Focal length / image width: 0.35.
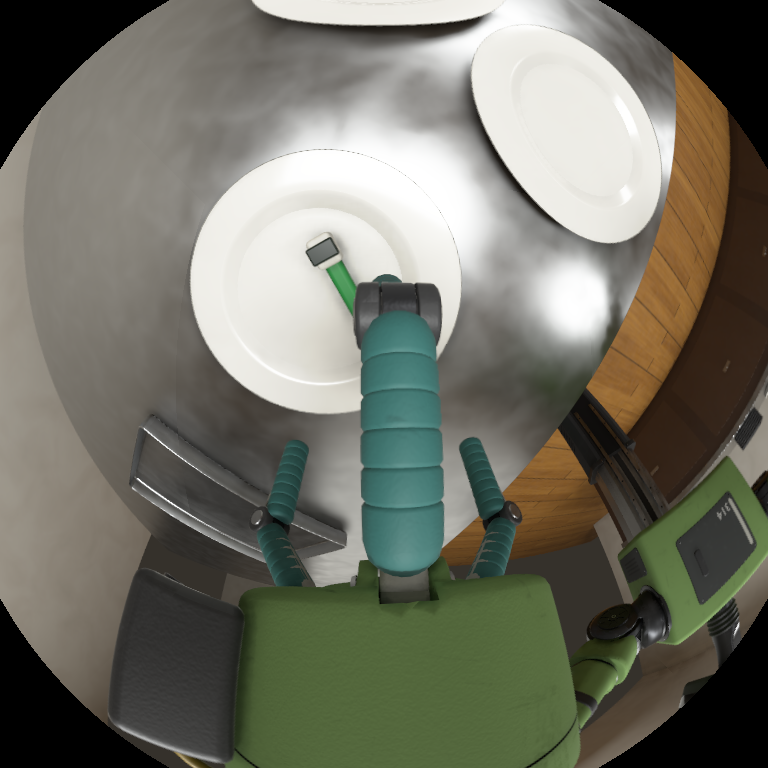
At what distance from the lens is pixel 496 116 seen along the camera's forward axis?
12.3cm

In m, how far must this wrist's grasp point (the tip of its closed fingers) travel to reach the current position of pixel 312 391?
0.162

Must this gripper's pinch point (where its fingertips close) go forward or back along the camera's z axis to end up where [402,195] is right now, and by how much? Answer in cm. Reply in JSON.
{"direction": "forward", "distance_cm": 4.0}

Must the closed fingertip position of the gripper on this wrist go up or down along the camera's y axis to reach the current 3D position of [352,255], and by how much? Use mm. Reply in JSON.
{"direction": "up", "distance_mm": 121}

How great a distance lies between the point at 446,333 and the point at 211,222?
241mm

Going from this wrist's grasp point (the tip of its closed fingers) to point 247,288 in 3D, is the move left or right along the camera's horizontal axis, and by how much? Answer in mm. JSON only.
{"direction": "left", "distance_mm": 130}

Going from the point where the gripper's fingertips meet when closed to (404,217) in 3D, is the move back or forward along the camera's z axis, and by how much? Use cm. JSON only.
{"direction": "forward", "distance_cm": 5.1}

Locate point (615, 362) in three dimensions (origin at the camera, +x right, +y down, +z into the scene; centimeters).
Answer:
(161.4, -15.0, 134.8)

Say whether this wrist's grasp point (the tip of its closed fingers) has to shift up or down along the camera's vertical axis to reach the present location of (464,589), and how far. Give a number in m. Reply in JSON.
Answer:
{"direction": "down", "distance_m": 0.020}

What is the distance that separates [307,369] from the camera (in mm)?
268

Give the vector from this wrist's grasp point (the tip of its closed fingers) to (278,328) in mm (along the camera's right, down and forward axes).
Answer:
(-104, -66, 111)

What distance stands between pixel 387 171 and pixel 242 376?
24.2 cm

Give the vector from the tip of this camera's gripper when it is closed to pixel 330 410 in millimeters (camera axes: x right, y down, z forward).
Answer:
(-59, 18, 156)

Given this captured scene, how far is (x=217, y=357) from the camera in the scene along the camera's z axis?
0.244 meters

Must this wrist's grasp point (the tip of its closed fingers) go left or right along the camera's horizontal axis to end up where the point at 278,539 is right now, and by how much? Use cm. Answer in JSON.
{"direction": "left", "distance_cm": 4.4}

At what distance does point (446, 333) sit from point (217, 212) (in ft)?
0.783

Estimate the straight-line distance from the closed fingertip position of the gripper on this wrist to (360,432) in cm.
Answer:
20.6

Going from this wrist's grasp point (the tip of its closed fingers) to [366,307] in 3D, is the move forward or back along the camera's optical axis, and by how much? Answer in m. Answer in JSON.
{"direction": "back", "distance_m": 0.085}

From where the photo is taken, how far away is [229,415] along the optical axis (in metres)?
0.310

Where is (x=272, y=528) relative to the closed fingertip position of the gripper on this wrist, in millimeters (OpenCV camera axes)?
(-49, 52, -34)
